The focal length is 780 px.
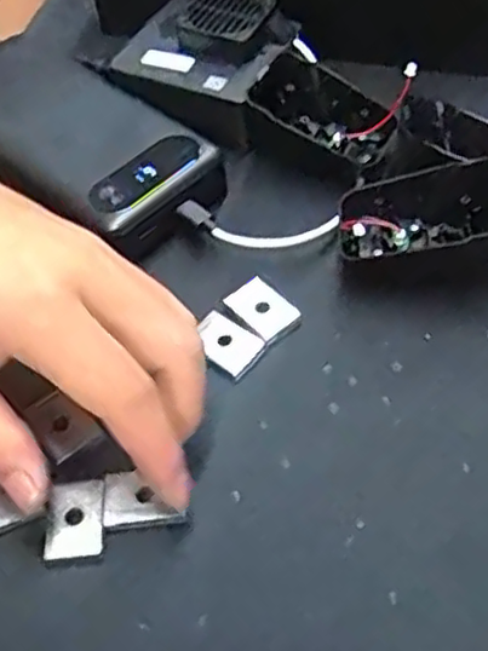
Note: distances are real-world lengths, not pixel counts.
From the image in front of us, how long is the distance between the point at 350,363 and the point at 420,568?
8.4 centimetres

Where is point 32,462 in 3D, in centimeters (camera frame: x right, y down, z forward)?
(-6.8, 4.4, 25.7)

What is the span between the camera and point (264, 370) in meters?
0.314

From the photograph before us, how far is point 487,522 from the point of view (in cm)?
26.8

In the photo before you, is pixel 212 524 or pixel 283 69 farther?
pixel 283 69

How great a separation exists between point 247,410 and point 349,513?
5.6 centimetres

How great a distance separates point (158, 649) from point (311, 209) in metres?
0.205

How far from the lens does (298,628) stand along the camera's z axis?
0.836 ft

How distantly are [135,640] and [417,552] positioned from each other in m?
0.097

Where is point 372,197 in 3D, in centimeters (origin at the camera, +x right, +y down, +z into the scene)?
(5.7, -5.6, 33.9)

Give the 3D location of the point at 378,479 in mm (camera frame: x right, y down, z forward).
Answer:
(49, 56, 283)

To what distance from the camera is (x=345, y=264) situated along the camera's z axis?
33.0cm

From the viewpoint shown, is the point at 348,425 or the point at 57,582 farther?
the point at 348,425

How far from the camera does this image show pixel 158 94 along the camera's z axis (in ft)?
1.273

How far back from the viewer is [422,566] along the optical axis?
261 mm

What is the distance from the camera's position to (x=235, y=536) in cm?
27.5

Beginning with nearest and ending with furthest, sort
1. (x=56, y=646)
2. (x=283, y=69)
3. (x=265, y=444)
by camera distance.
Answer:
(x=56, y=646) → (x=265, y=444) → (x=283, y=69)

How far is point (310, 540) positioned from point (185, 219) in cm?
15.1

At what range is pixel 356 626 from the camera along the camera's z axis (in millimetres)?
254

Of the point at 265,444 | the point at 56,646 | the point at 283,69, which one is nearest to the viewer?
the point at 56,646

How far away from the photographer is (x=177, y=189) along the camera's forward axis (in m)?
0.349

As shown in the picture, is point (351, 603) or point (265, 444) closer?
point (351, 603)

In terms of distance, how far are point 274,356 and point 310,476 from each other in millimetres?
55
